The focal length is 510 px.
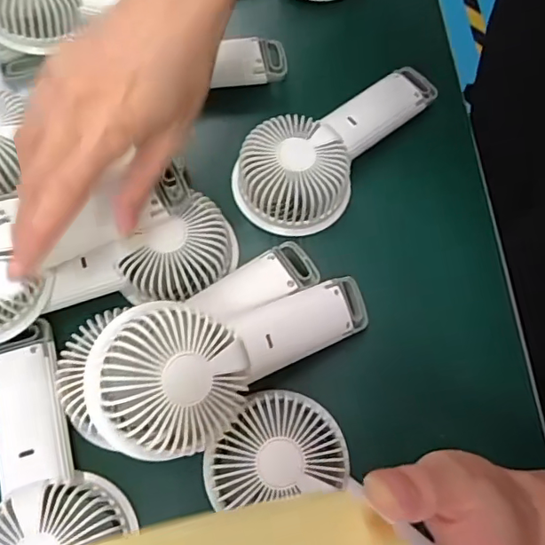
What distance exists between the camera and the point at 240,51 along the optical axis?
42.3cm

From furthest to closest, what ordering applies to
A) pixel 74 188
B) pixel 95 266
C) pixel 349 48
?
1. pixel 349 48
2. pixel 95 266
3. pixel 74 188

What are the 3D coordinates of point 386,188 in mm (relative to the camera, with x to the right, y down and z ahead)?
(96, -71, 435)

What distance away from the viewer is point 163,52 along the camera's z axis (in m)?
0.27

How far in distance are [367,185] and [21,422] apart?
1.017 ft

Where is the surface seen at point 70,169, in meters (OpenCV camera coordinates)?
(-0.098, -0.050, 0.250)

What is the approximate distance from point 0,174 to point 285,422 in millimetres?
265

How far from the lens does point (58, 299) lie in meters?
0.35

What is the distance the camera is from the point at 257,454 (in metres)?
0.29

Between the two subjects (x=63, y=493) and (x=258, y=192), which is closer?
(x=63, y=493)

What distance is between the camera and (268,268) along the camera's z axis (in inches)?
13.90

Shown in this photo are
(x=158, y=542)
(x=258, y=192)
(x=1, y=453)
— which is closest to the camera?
(x=158, y=542)

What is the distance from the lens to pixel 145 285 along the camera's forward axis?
1.097 feet

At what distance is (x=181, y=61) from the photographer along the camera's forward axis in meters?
0.28

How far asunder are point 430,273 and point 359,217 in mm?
73

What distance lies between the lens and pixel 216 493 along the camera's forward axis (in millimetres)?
293

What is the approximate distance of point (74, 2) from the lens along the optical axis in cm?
40.8

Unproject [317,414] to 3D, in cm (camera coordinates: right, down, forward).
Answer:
(2.8, 8.9, 32.2)

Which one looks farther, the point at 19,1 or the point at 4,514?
the point at 19,1

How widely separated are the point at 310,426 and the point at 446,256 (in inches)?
7.21

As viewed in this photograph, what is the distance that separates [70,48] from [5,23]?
0.18 meters

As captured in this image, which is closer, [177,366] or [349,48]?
[177,366]

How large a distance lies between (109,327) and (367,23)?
0.37 metres
